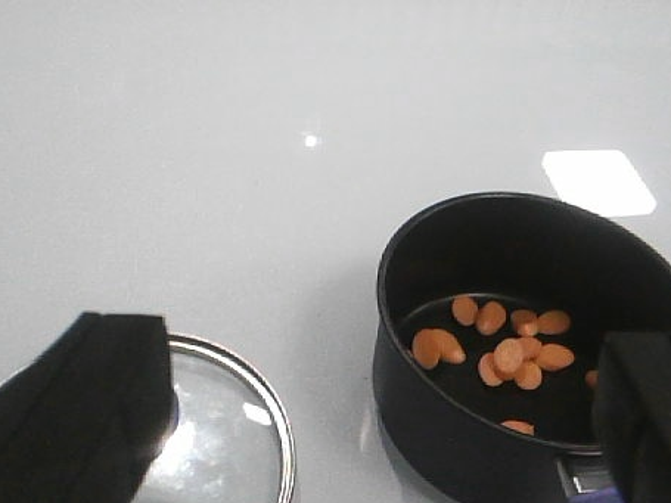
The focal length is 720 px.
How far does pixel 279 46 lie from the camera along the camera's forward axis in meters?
0.693

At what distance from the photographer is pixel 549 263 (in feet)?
1.426

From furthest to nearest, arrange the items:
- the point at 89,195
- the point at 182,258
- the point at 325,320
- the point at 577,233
the point at 89,195 → the point at 182,258 → the point at 325,320 → the point at 577,233

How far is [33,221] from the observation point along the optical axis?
503 millimetres

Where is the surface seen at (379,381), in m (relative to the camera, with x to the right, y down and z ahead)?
(0.024, 0.068, 0.385)

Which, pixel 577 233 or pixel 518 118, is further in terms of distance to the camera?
pixel 518 118

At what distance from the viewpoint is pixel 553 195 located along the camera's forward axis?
1.836ft

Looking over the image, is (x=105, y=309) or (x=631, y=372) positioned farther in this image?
(x=105, y=309)

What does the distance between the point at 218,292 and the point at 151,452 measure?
1.205 feet

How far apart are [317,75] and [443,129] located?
5.19 inches

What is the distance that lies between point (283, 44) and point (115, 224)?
0.281 m

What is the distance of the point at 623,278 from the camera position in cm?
40.2

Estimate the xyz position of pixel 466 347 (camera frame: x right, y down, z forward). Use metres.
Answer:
(0.079, 0.058, 0.437)

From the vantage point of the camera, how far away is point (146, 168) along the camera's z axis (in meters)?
0.550

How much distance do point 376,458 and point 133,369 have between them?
0.316 m

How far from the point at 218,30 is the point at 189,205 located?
10.24 inches

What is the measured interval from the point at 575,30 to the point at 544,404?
1.650 ft

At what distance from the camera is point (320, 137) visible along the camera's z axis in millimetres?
594

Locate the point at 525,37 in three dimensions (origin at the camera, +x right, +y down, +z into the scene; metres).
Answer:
(0.202, -0.227, 0.744)

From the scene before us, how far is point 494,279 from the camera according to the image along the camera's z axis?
1.502 feet

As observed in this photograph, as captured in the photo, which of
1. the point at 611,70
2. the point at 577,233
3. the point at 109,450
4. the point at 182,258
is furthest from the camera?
the point at 611,70

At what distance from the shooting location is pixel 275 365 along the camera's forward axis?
0.429 meters

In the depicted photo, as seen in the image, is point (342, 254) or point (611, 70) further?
point (611, 70)
